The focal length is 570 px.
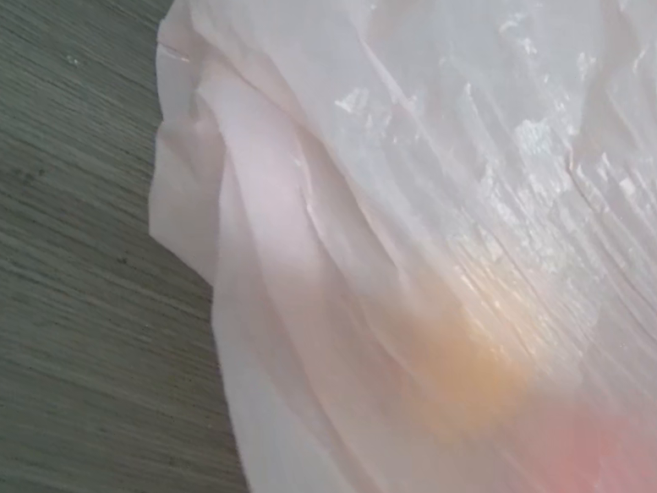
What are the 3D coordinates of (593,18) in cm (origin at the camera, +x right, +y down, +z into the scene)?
(6.5, -5.4, 13.6)

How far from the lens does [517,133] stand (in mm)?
148

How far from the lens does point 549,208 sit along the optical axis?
143 millimetres

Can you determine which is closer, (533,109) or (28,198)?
(533,109)

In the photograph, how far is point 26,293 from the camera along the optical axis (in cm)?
22.7

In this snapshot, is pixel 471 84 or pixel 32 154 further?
pixel 32 154

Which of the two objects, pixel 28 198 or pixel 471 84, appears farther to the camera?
pixel 28 198

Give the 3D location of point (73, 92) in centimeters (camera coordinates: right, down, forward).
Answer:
(-9.2, -5.4, 28.0)

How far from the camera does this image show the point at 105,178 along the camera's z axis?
0.261 metres

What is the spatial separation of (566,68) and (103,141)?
19.2 cm

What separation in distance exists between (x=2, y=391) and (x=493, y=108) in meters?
0.165

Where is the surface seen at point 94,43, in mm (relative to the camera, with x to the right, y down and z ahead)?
(-89, -77, 299)

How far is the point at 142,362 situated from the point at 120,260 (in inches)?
1.54

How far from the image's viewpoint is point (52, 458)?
20.0 centimetres

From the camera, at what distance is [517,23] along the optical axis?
14.0cm

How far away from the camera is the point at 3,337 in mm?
217

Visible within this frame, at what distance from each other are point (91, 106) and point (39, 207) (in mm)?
52

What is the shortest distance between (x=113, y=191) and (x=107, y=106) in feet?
0.132

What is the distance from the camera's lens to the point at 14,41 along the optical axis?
284mm

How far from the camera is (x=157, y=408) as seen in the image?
0.710ft

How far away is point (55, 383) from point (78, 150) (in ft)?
0.295
